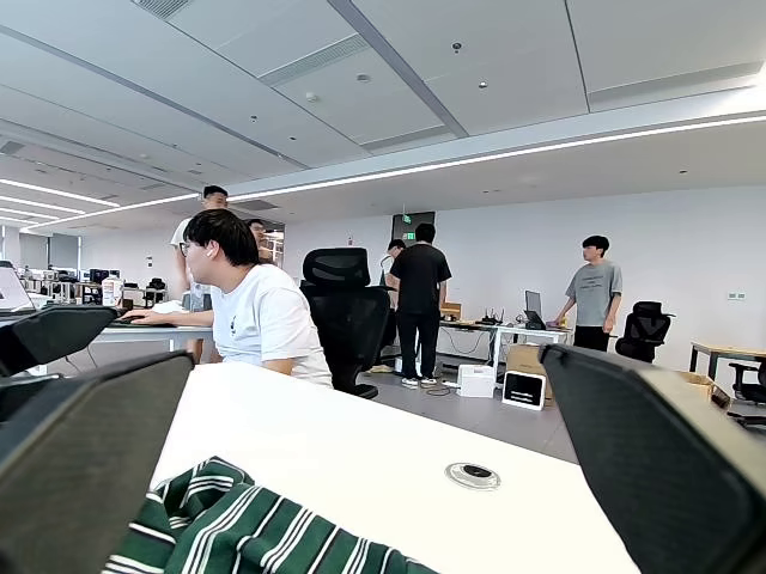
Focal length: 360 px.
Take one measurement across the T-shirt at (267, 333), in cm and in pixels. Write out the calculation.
Actual span ≈ 33.6 cm
Edge pixels: (218, 349), (312, 319)
Apparent span = √((312 - 218)² + (349 - 319)²) = 99 px
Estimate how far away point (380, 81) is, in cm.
310.9
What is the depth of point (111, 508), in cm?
6.3
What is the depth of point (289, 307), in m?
1.104
